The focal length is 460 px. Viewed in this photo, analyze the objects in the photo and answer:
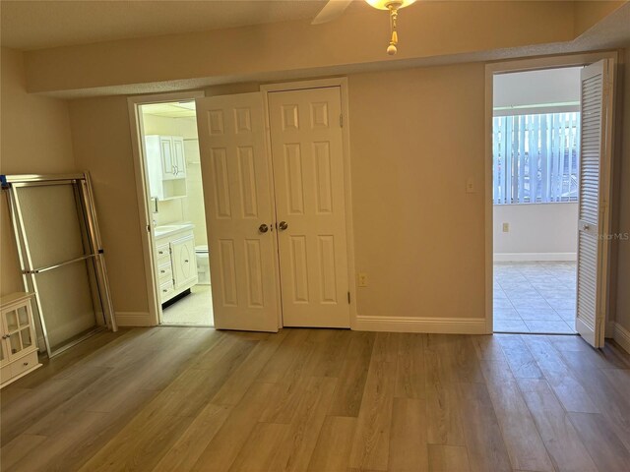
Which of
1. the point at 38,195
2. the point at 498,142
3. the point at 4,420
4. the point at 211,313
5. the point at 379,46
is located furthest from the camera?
the point at 498,142

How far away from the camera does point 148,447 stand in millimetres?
2445

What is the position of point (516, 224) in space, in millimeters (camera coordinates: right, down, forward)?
(2917, -164, 6645)

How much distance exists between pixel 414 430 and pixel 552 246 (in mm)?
5102

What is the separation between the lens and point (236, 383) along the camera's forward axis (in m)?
3.15

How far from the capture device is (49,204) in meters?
4.01

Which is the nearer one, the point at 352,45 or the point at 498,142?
the point at 352,45

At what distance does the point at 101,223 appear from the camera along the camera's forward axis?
4418 millimetres

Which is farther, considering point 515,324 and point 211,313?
point 211,313

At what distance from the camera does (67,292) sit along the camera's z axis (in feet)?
13.8

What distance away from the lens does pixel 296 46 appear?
11.3ft

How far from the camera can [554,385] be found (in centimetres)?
289

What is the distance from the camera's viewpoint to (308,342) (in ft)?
12.5

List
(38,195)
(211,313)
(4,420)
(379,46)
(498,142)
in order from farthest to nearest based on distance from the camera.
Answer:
(498,142), (211,313), (38,195), (379,46), (4,420)

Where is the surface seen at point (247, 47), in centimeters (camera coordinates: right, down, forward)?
(-52, -144, 350)

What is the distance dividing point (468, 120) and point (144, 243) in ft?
10.1

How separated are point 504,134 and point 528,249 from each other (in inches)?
66.9

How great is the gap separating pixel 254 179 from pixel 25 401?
2.30m

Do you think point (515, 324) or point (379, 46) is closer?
point (379, 46)

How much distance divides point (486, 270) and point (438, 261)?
1.26ft

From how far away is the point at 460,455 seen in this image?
7.38 feet

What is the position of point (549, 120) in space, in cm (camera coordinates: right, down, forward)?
(331, -163, 647)

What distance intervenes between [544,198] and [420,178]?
3.76m
